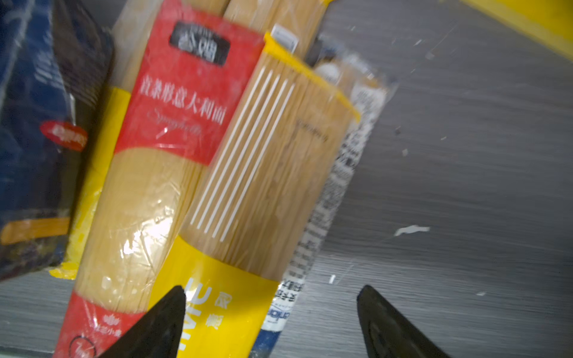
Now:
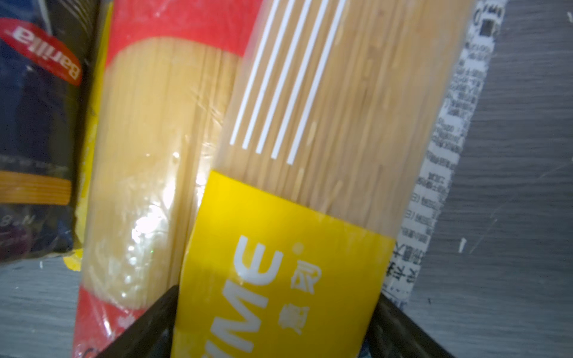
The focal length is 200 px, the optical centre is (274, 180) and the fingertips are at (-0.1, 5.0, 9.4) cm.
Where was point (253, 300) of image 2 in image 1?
[193, 312]
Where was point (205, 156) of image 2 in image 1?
[176, 221]
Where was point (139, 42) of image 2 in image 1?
[144, 148]
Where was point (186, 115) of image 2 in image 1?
[168, 196]
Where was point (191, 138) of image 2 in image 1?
[169, 210]
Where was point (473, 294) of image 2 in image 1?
[334, 308]
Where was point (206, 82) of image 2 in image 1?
[182, 179]
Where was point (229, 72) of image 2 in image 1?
[197, 174]
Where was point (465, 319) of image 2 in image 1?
[327, 323]
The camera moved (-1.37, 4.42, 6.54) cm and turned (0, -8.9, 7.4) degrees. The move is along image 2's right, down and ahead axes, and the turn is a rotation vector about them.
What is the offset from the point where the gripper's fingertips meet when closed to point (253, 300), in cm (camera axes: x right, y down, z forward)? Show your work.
In image 1: (193, 312)
Lens distortion: small, but non-square pixels can throw off triangulation
Depth: about 6.6 cm
Right of the camera: about -0.7 cm
Down from the camera: about 3.7 cm
From the fingertips = (right, down, depth) - fingertips = (-0.7, 3.7, 6.6) - (-0.1, 5.0, 9.4) = (-0.6, -1.3, -2.8) cm
Between the fingers? no
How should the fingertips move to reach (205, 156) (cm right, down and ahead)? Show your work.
In image 1: (176, 221)
Lens distortion: small, but non-square pixels can throw off triangulation
Depth: about 8.9 cm
Right of the camera = (x - centre x) * depth / focal length = (205 - 274) * 8.9 / 200 = -3.1 cm
Down from the camera = (y - centre y) * depth / focal length = (156 - 180) * 8.9 / 200 = -1.1 cm
From the fingertips = (right, down, depth) - fingertips = (-3.1, -1.1, 8.9) - (-0.1, 5.0, 9.4) = (-3.0, -6.1, -0.5) cm
Between the fingers? no
